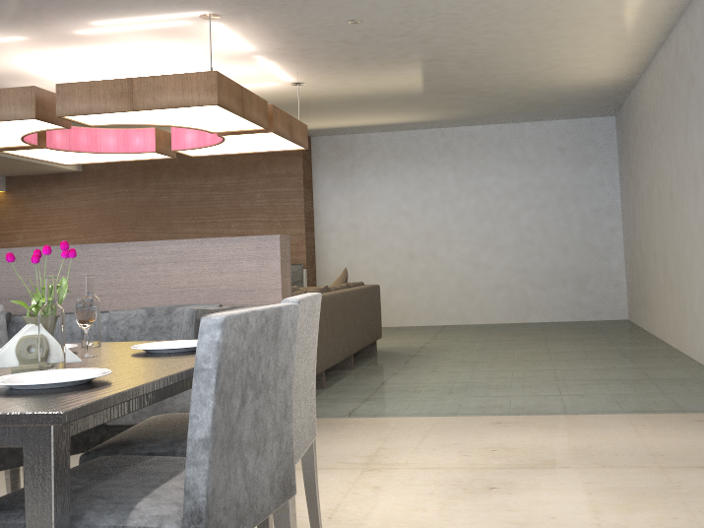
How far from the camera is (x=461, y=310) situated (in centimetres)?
1098

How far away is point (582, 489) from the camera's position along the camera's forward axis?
3133mm

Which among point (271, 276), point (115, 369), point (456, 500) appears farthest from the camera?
point (271, 276)

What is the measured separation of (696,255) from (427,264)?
201 inches

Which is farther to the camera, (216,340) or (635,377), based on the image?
(635,377)

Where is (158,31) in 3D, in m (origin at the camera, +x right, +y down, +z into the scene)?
(-1.35, -1.62, 5.99)

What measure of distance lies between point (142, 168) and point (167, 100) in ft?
19.0

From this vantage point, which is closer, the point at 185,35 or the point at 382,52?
the point at 185,35

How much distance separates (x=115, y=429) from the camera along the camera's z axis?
4784 mm

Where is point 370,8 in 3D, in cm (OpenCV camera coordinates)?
(12, -168, 563)

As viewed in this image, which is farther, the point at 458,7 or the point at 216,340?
the point at 458,7

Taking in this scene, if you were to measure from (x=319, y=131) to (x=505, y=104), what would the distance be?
253 centimetres

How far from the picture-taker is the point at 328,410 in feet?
16.6

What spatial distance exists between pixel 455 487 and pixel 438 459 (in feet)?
1.48

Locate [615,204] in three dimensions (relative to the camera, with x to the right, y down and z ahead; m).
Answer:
(3.24, -0.73, 10.61)

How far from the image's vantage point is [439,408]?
4942mm

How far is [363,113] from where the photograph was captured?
9.70m

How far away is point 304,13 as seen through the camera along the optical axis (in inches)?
224

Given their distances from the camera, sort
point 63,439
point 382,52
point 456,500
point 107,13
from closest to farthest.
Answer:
point 63,439 → point 456,500 → point 107,13 → point 382,52

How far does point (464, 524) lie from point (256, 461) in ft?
4.64

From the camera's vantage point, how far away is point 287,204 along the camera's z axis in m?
10.9

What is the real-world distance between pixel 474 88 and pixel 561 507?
6.12 m

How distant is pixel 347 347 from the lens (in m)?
6.51
